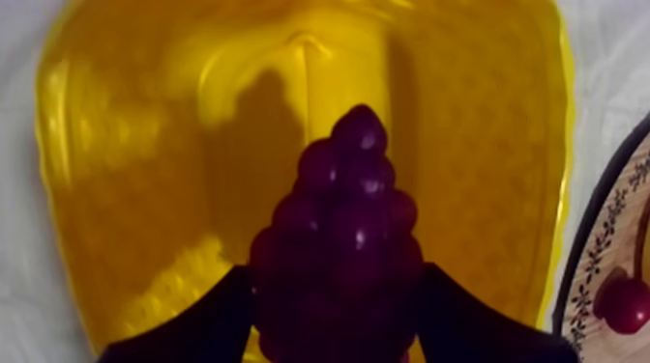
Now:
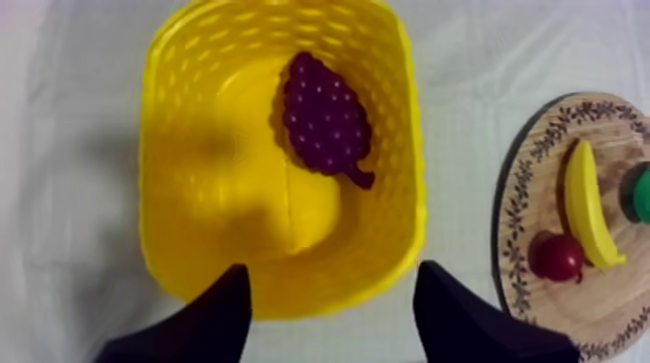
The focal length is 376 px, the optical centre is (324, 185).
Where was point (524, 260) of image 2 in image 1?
[590, 303]
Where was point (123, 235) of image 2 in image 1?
hidden
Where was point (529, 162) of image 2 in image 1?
[625, 191]
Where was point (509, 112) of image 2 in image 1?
[614, 119]
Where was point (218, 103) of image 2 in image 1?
[195, 99]
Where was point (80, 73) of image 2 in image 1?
out of view
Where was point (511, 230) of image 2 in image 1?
[586, 273]
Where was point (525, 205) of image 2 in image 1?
[608, 243]
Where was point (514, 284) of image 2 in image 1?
[573, 329]
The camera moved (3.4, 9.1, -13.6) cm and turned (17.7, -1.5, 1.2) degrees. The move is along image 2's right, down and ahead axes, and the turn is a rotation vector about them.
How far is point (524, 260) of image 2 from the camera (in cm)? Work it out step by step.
In image 1: (590, 303)
Lens distortion: too large to triangulate
Depth by eye ≈ 33.8 cm
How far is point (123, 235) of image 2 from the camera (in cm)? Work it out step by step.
In image 1: hidden, so can't triangulate
Depth by eye ≈ 33.6 cm
